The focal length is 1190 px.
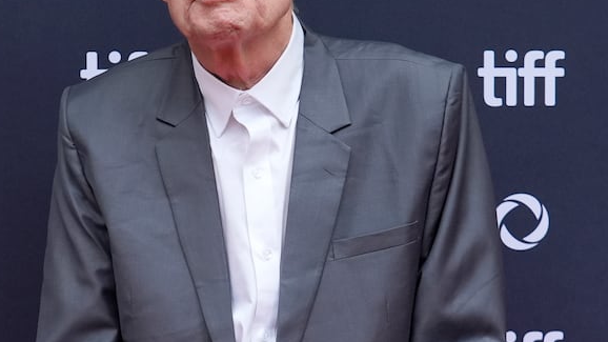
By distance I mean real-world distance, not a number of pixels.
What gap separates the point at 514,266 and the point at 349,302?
87 centimetres

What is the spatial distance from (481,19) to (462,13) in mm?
43

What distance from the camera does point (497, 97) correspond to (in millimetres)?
2557

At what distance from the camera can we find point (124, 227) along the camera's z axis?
1803 mm

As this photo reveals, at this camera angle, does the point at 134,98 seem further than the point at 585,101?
No

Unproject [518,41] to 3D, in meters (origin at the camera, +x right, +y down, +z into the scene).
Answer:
(0.45, -0.28, 2.55)

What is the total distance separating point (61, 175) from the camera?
187 centimetres

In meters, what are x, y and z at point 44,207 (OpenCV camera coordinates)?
(-0.55, 0.08, 2.50)

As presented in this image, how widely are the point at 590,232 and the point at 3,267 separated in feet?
4.11

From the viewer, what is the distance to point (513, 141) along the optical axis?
8.42 ft

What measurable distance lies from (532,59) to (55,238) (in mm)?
1168

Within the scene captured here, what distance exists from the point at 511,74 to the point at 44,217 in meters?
1.04

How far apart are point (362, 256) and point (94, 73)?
935 mm

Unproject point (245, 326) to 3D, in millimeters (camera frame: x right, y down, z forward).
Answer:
(-89, 237, 1818)

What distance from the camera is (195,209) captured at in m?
1.81

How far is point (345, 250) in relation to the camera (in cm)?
180

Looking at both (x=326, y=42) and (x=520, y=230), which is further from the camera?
(x=520, y=230)

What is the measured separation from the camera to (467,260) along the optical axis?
182 cm

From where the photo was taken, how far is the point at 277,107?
6.07 ft

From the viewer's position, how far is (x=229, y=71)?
1857 millimetres

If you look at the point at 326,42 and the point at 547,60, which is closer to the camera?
the point at 326,42
